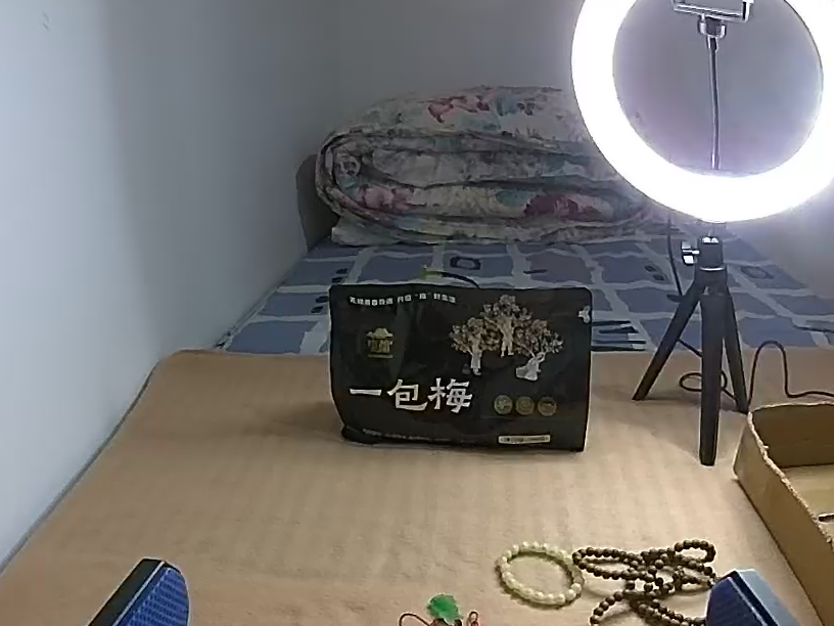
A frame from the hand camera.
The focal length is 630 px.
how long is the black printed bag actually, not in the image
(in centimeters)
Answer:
23.2 centimeters
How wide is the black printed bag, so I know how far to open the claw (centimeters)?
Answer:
14.1 centimeters
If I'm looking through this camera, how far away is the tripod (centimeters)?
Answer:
53.3 centimeters
